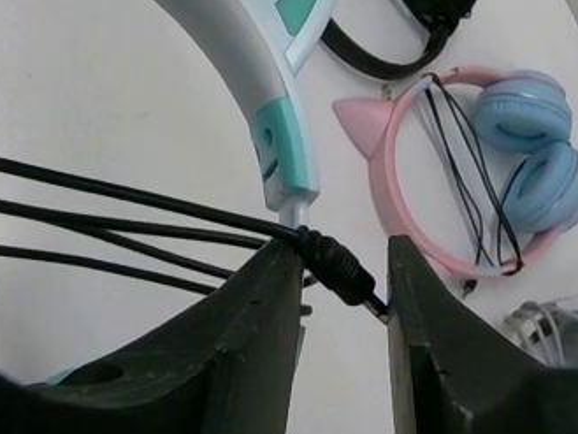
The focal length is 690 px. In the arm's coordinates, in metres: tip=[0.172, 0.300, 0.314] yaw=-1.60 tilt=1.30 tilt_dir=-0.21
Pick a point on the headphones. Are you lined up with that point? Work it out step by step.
Headphones: at (520, 113)
Spot straight below the gripper: (343, 248)
Error right in the picture ≈ 0.308 m
Error up in the picture ≈ 0.209 m
Picture right, in the arm's axes = (cos(yaw), sin(yaw)) = (cos(-1.60), sin(-1.60)) = (-0.029, -1.000)
Picture up, in the arm's axes = (-sin(yaw), cos(yaw)) = (1.000, -0.029)
Move = error right × picture right + error up × picture up = 0.308 × (-0.029, -1.000) + 0.209 × (1.000, -0.029) = (0.200, -0.314) m
New position = tip + move = (0.172, 0.300) + (0.200, -0.314) = (0.372, -0.014) m
Length of the move = √(0.200² + (-0.314)²) = 0.372 m
Lined up (within 0.02 m)? 0.372 ≥ 0.02, so no
